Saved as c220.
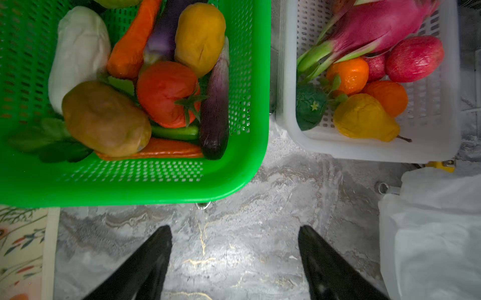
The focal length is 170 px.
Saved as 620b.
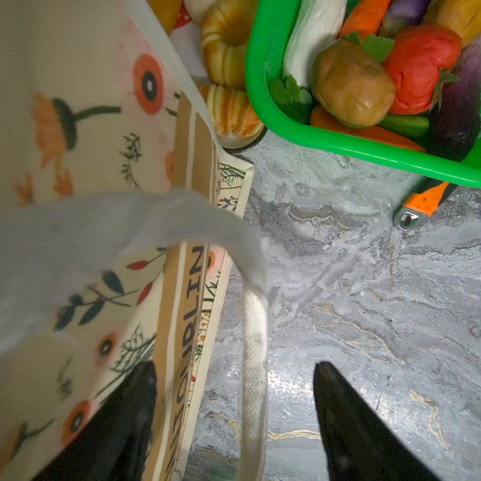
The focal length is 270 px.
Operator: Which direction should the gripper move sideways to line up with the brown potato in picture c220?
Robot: left
